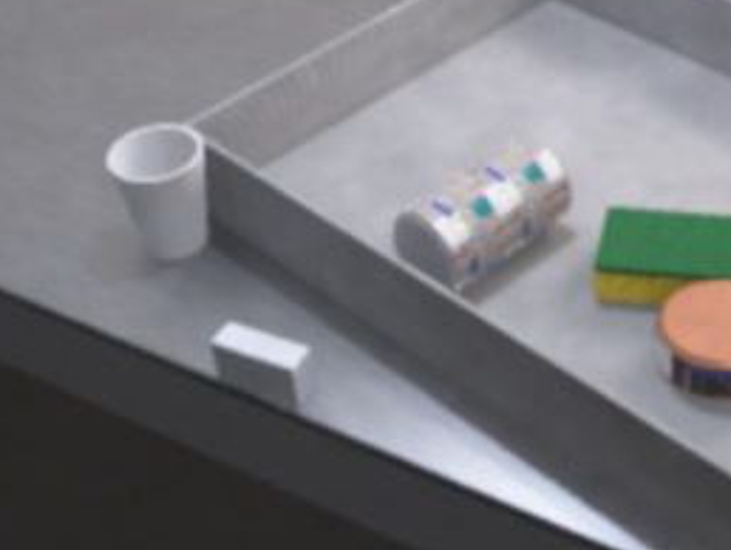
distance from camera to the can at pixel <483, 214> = 105.4cm
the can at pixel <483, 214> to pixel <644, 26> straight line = 33.5cm
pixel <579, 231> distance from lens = 112.0cm
